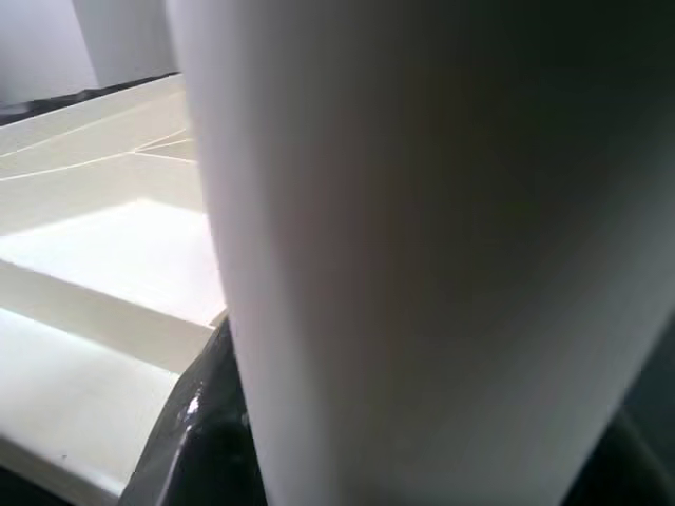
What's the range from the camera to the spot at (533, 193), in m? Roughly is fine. around 0.05 m
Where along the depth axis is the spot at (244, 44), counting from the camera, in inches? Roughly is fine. around 2 in
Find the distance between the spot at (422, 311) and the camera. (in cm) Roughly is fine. around 5 cm
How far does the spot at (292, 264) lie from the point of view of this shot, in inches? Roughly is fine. around 2 in
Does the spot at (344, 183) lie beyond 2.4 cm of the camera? yes
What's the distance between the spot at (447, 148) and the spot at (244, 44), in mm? around 26 mm
